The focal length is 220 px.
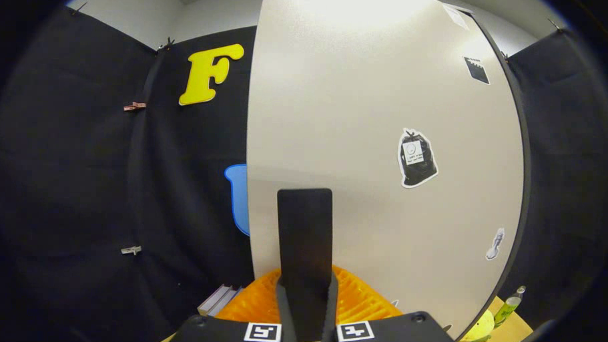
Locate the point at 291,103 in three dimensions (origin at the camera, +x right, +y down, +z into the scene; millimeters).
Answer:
(-9, -57, 153)

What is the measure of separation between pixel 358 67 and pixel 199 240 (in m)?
0.848

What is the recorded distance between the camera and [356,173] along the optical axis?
0.153m

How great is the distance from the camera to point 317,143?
0.153 m

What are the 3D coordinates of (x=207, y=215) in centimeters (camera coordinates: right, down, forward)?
(-36.1, 18.9, 75.1)

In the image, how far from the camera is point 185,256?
752mm

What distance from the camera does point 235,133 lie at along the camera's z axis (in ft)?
2.484

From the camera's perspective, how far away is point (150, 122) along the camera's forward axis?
0.768 metres

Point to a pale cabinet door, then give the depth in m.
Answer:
(358, 91), 0.152 m

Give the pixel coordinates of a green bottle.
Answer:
[508, 306]

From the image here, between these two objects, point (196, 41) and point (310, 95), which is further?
point (196, 41)

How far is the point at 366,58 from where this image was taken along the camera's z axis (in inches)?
5.96

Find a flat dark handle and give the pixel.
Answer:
(305, 238)

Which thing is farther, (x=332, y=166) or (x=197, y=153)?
(x=197, y=153)

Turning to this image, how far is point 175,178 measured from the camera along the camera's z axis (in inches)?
29.64

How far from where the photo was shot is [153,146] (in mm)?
763

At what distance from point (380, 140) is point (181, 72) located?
1.000 meters

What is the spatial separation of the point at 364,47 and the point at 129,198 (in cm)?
100.3

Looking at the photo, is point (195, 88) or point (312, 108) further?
point (195, 88)

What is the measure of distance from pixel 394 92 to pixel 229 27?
1.077 metres
